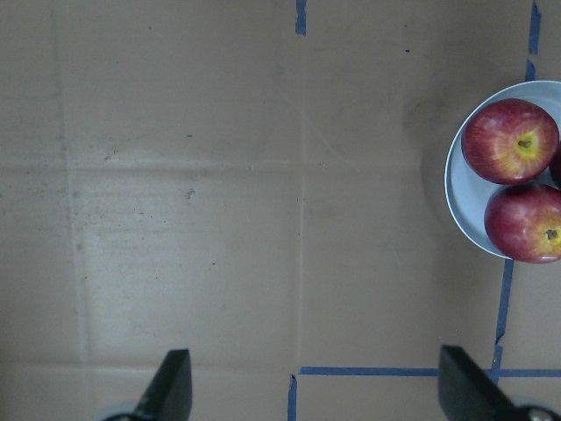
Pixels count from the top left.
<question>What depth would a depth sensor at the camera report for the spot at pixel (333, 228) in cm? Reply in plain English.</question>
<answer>The spot at pixel (333, 228) has a depth from the camera of 44.1 centimetres.</answer>
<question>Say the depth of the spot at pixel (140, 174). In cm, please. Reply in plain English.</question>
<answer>From where the picture was taken, the spot at pixel (140, 174) is about 43.0 centimetres away.</answer>
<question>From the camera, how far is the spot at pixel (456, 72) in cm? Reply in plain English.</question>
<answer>The estimated depth of the spot at pixel (456, 72) from the camera is 41.1 centimetres.</answer>
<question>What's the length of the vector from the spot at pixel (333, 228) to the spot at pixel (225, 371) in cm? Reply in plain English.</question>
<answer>The segment joining the spot at pixel (333, 228) and the spot at pixel (225, 371) has a length of 21.0 centimetres.</answer>
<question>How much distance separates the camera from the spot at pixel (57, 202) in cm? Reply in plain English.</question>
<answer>The camera is separated from the spot at pixel (57, 202) by 43.5 centimetres.</answer>
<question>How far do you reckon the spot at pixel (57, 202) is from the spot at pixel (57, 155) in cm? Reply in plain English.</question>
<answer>distance from the spot at pixel (57, 202) to the spot at pixel (57, 155) is roughly 5.0 centimetres</answer>
